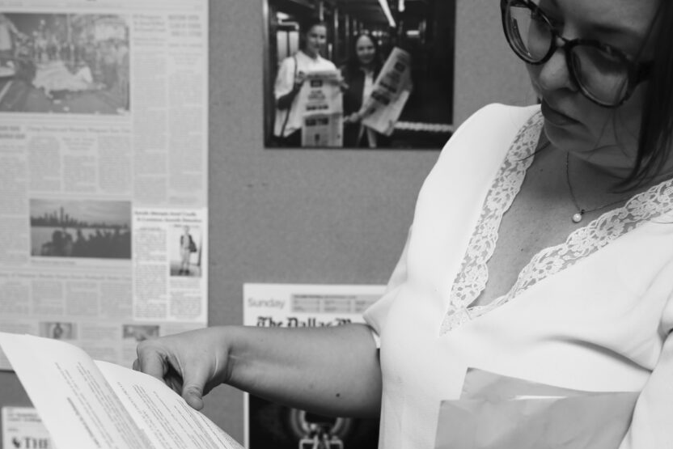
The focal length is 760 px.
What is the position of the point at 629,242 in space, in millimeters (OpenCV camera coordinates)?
(193, 12, 508)

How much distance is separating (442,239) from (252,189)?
0.38 meters

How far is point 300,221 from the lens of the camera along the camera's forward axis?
940 mm

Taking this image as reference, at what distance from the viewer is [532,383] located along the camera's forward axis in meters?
0.50

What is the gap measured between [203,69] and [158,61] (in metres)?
0.05

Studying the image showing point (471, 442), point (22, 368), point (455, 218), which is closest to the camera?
point (22, 368)

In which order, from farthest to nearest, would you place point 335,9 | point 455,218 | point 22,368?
1. point 335,9
2. point 455,218
3. point 22,368

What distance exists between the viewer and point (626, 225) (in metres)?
0.52

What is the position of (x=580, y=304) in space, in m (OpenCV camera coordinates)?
(0.16, 0.05, 0.51)

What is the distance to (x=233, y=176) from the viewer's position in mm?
932

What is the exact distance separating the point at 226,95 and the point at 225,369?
1.23 feet

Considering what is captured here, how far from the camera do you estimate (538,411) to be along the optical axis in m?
0.50

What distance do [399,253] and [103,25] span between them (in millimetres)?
450

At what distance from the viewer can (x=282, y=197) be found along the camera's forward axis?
937 millimetres

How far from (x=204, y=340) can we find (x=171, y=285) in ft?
0.98

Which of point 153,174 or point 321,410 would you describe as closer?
point 321,410

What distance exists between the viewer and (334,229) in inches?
37.0

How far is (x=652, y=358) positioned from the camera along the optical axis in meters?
0.48

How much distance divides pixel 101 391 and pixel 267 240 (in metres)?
0.47

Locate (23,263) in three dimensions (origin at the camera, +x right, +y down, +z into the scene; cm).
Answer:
(-40, 5, 95)

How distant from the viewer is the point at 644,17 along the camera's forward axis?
1.47 ft

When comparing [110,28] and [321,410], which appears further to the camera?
[110,28]

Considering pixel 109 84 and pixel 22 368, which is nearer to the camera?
pixel 22 368
